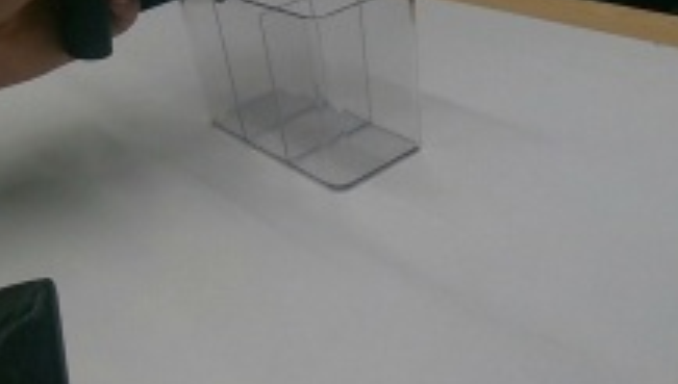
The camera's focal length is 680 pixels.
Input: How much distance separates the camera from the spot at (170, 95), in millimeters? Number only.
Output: 459
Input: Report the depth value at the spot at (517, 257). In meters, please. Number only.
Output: 0.280
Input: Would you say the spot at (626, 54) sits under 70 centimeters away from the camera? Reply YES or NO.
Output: YES
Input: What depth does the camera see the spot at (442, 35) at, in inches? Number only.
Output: 19.5
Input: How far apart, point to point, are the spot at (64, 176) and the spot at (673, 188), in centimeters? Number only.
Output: 31.3
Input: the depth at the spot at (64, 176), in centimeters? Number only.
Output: 38.1
